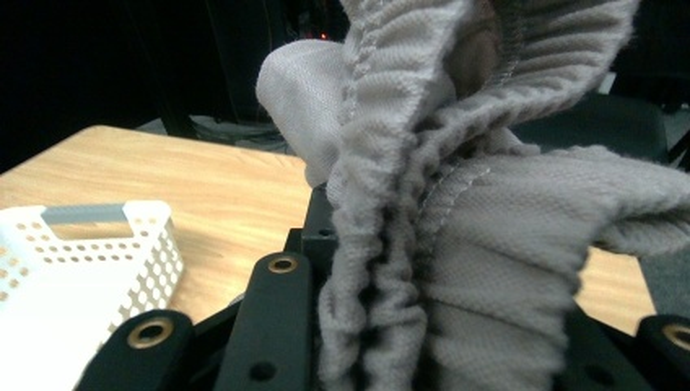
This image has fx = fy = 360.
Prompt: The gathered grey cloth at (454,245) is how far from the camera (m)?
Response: 0.064

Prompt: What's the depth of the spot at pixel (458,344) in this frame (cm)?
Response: 6.2

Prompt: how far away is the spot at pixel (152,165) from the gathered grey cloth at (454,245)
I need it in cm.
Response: 54.2

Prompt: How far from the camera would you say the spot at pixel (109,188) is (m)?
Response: 0.474

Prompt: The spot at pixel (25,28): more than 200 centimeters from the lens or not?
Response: No

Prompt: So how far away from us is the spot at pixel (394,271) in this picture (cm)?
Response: 6.1

